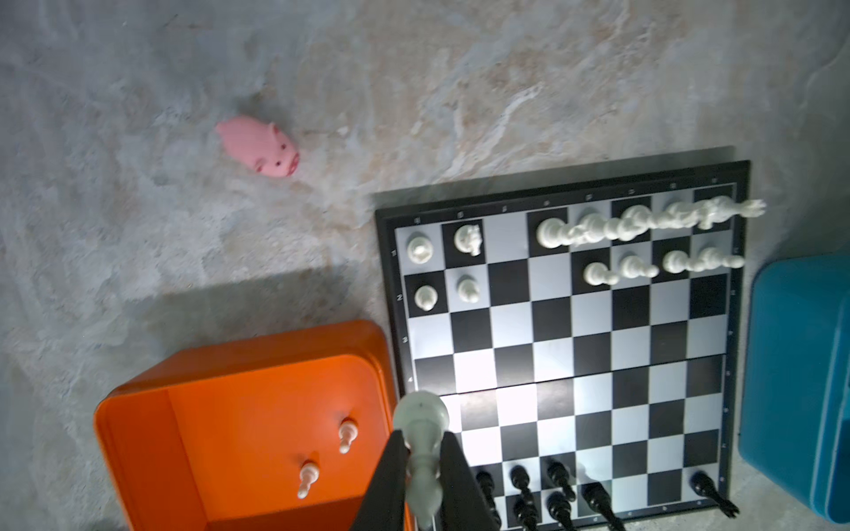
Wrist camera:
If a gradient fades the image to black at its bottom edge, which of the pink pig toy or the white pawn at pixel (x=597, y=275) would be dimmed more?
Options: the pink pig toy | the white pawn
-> the white pawn
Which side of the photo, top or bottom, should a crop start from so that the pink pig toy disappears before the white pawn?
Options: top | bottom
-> top
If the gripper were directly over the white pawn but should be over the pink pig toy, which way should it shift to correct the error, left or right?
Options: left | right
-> left
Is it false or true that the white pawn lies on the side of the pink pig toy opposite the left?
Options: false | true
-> true
